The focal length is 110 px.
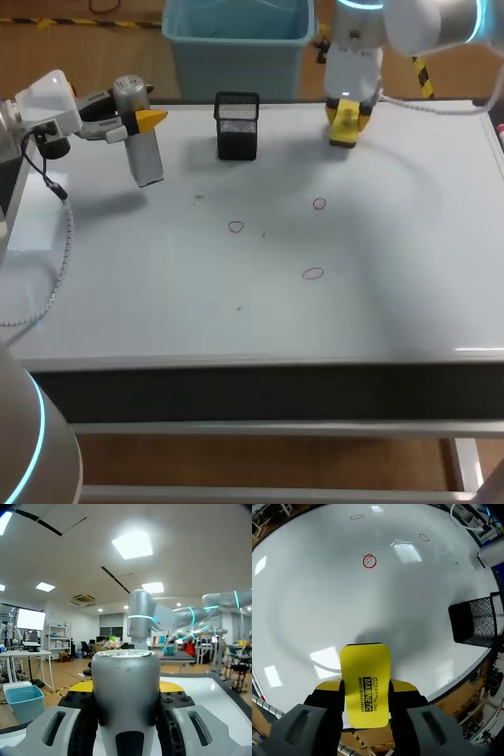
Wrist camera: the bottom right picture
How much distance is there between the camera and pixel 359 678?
0.301 ft

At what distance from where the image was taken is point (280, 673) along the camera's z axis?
133 mm

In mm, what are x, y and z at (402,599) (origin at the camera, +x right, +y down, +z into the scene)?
(37, -45, 161)

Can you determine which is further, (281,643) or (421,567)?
(421,567)

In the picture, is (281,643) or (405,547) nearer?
(281,643)

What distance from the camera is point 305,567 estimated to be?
14.1 centimetres

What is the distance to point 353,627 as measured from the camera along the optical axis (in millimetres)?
152

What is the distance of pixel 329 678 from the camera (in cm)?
14.7

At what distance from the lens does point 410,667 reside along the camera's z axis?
6.41 inches

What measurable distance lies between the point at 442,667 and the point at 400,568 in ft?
0.615

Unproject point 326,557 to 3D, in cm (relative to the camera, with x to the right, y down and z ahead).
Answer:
(-8.5, -12.6, 14.6)

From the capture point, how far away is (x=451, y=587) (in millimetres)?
174

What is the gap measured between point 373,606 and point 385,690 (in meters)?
0.110

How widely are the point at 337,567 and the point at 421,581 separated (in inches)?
5.47

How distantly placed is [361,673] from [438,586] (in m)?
0.189

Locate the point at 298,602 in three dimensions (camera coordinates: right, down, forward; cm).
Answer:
(-12.6, -4.6, 14.0)

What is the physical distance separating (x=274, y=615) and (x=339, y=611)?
13.2 centimetres

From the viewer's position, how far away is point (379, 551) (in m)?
0.157

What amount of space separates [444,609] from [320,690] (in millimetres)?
211

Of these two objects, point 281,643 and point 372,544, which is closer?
point 281,643

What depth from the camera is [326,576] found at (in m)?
0.146
